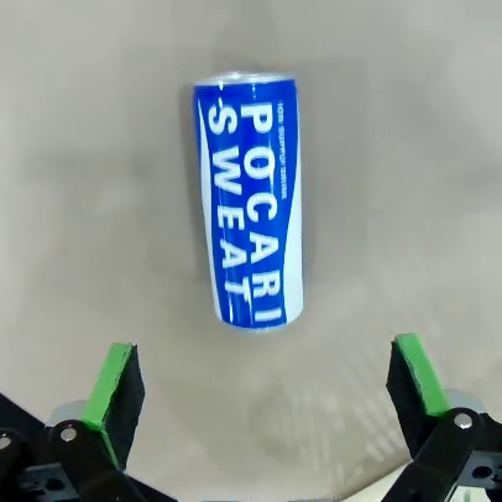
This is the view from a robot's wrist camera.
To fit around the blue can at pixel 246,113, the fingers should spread 2 in.
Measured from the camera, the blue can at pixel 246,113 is 8 in away.
